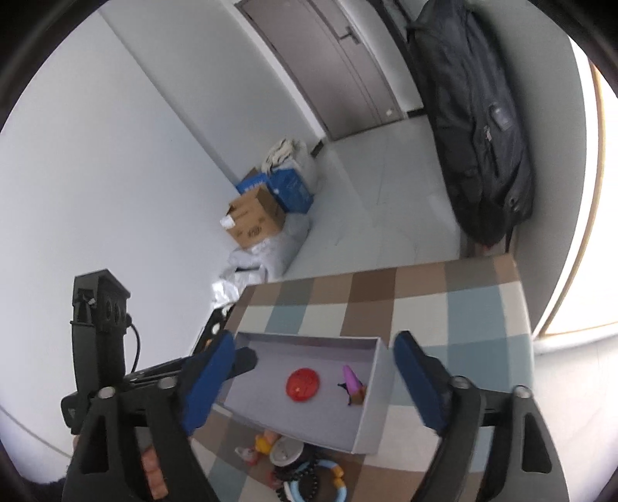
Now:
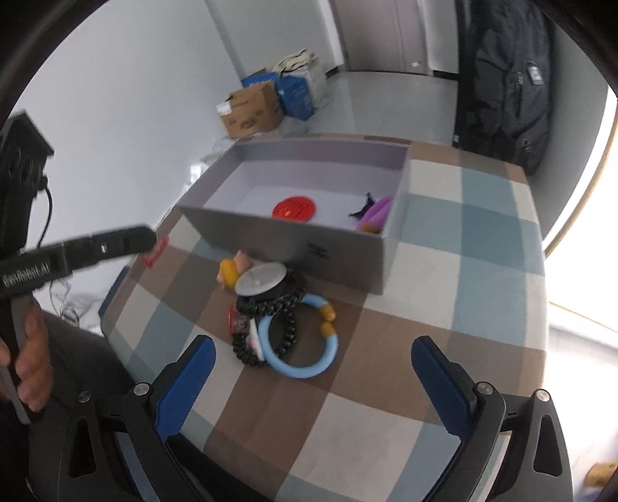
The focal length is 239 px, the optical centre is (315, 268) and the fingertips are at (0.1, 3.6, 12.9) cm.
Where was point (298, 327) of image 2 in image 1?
[318, 481]
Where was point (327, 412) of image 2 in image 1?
out of view
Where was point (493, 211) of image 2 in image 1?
[479, 341]
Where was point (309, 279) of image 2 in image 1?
[321, 447]
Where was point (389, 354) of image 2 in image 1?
[383, 494]
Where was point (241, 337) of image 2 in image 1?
[281, 489]
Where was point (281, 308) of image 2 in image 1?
[304, 473]
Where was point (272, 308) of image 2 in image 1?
[296, 476]
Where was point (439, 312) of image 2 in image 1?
[422, 460]
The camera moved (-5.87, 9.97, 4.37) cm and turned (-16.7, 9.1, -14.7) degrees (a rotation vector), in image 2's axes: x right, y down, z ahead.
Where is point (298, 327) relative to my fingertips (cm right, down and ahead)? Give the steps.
In image 1: (318, 481)
Lens distortion: too large to triangulate
Depth ≈ 16.6 cm
Right of the camera = (x - centre x) * depth / focal length = (298 - 315) * 16.6 / 239 = -1.2 cm
Down from the camera = (y - centre y) * depth / focal length = (327 - 268) * 16.6 / 239 = 4.1 cm
Offset = (right, down, depth) - fingertips = (-1.2, 4.1, 16.6) - (0.1, 3.6, 12.9) = (-1.3, 0.5, 3.7) cm
Is that point where the fingertips would close? no
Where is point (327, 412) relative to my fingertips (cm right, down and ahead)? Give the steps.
In image 1: out of view, so can't triangulate
Depth ≈ 13.0 cm
Right of the camera ≈ 0.8 cm
Down from the camera ≈ 9.0 cm
Offset = (right, down, depth) - fingertips = (0.8, 9.0, 13.0) - (0.1, 3.6, 12.9) = (0.7, 5.4, 0.1) cm
Is that point where the fingertips would close? no
